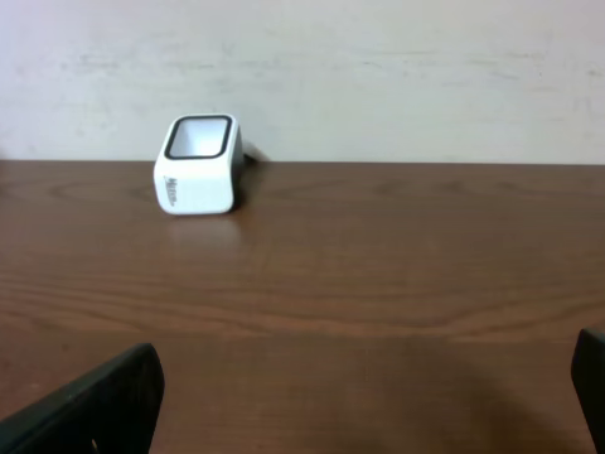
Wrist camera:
side-to-side offset of the scanner at [199, 165] from fingertips
In millimetres, please.
Answer: 178mm left
how much further does the gripper need to advance to be level with the scanner at [199, 165]
In millimetres, please.
Answer: 366mm
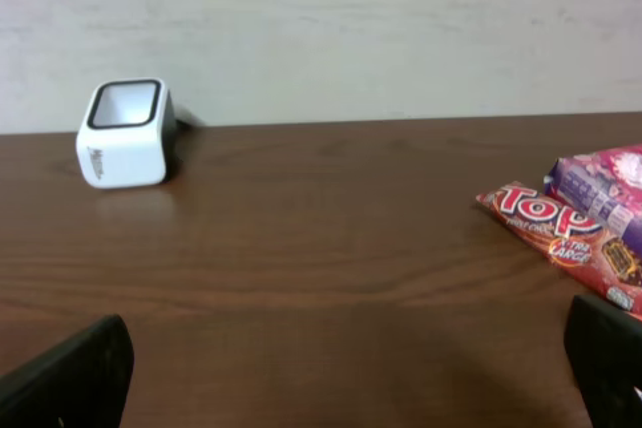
side-to-side offset of the red bar at [573, 242] from fingertips
In millimetres, please.
Answer: 186mm right
how much further does the gripper need to advance to be level with the red bar at [573, 242]
In millimetres, please.
Answer: 220mm
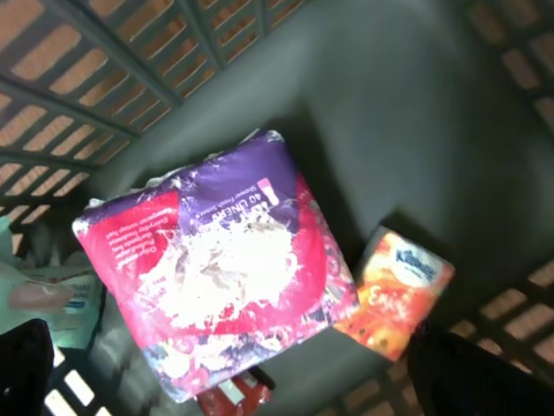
side-to-side offset of the basket at [456, 116] from fingertips
In millimetres, please.
Answer: 150mm right
how much further does the gripper need to advance to be level with the orange tissue pack at [395, 292]
In millimetres, please.
Answer: 119mm
